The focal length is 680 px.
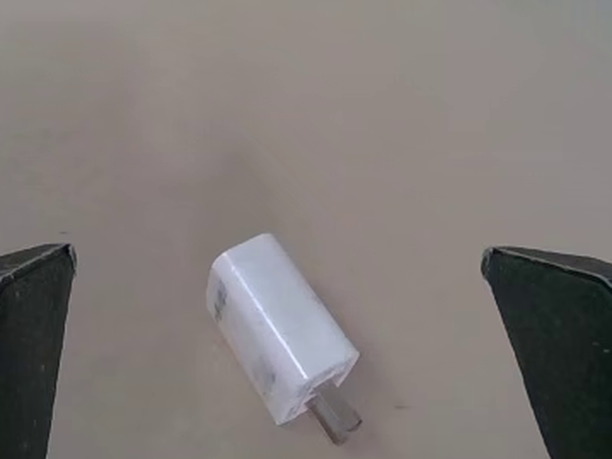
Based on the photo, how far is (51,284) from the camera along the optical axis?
0.301 feet

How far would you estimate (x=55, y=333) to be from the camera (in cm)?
9.4

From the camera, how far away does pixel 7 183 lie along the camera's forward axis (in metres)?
0.229

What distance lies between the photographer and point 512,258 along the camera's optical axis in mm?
101

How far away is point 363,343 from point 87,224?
103 mm

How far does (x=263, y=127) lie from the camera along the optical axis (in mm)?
271

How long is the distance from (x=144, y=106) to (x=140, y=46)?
34 millimetres

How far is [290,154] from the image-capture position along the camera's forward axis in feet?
0.877

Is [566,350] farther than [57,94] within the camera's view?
No

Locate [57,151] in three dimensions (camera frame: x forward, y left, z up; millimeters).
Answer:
(242, 93, 29)

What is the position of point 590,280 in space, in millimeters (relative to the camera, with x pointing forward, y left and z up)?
(81, -32, -6)

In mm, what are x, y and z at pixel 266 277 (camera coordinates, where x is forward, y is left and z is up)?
(199, 12, -14)

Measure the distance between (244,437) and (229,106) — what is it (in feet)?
0.433

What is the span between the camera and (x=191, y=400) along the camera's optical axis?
20.7 cm

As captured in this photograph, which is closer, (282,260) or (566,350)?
(566,350)

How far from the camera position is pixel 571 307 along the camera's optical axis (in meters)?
0.085

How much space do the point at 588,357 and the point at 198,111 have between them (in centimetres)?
21.0

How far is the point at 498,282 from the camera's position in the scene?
4.15 inches

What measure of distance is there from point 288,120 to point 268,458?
0.134 meters

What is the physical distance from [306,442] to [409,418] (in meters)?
0.034
